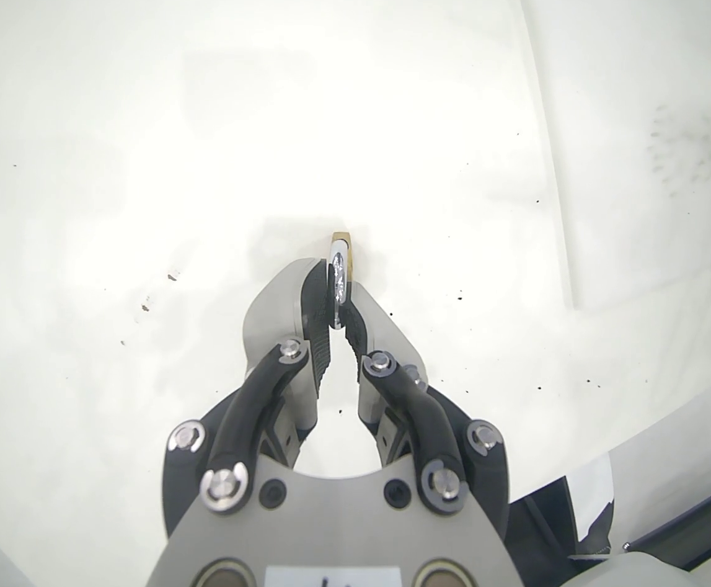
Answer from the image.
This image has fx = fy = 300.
The surface at (346, 434) has a depth from the camera of 19.9 cm.
The camera sees the surface at (441, 192) at a depth of 17.2 cm.
Seen from the camera, the surface at (472, 389) lies at a depth of 20.6 cm.
Of the surface at (586, 237) and the surface at (573, 489), the one farther from the camera is the surface at (573, 489).
The camera depth at the surface at (204, 218) is 15.6 cm.
